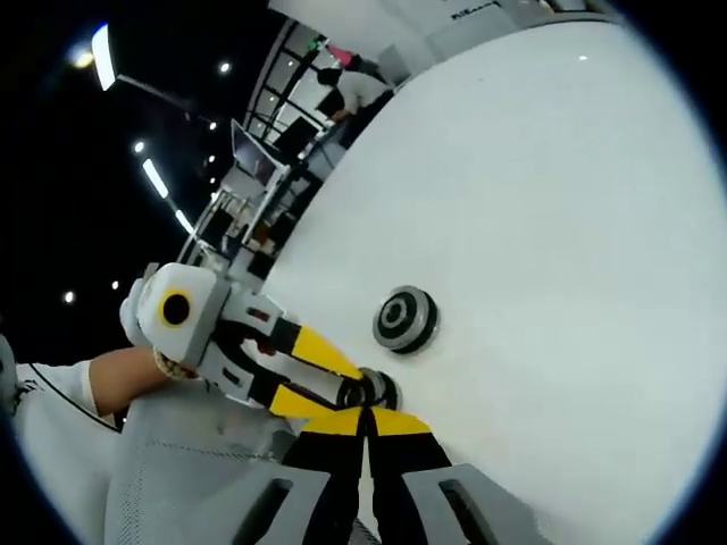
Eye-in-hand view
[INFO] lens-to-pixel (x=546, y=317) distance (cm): 9.4
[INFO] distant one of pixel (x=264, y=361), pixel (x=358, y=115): pixel (x=358, y=115)
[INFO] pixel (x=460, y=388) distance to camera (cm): 11.3
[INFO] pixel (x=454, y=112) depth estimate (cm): 27.8
